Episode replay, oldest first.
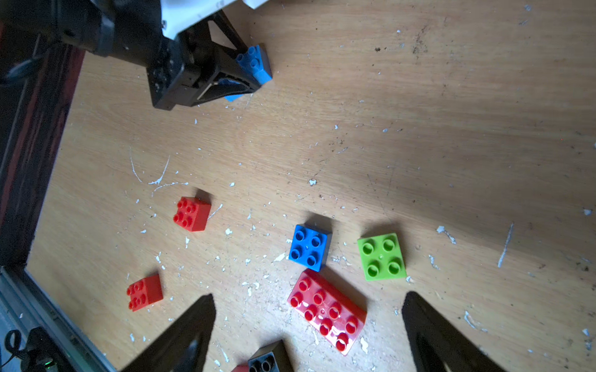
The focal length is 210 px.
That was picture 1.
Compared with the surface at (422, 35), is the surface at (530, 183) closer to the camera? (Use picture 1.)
yes

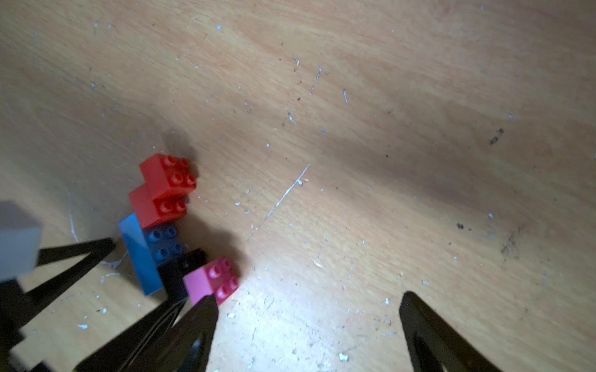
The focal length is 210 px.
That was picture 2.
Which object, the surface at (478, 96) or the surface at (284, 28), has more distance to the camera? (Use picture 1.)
the surface at (284, 28)

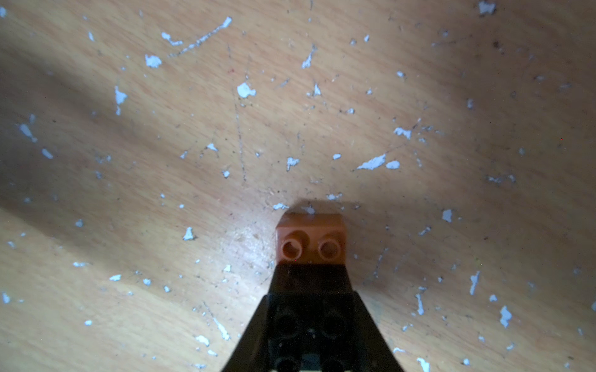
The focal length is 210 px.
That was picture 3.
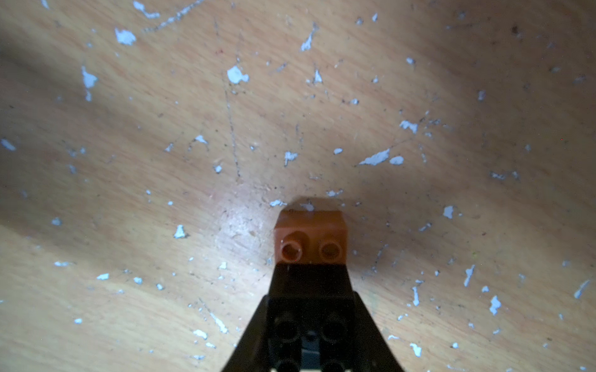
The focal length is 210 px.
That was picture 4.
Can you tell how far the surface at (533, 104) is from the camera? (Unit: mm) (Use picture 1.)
approx. 155 millimetres

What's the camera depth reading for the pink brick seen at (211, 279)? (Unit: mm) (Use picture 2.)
approx. 168 millimetres

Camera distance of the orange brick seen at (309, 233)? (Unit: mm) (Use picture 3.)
approx. 91 millimetres

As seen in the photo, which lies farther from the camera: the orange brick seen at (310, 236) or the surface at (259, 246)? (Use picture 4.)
the surface at (259, 246)

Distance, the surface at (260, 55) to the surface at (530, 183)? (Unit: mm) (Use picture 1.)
approx. 266 millimetres

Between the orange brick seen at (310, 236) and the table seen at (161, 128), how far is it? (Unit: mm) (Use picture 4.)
approx. 84 millimetres

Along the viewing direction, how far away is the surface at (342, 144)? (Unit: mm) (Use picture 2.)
approx. 181 millimetres

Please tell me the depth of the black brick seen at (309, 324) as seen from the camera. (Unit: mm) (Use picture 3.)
approx. 74 millimetres

